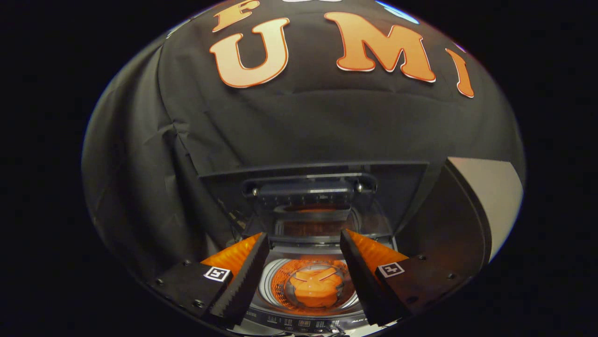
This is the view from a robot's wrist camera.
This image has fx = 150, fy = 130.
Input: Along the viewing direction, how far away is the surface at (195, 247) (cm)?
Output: 53
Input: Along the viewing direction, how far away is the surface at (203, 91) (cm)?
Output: 45
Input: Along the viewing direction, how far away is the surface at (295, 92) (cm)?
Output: 45
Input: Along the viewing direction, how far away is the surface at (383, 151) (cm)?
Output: 54
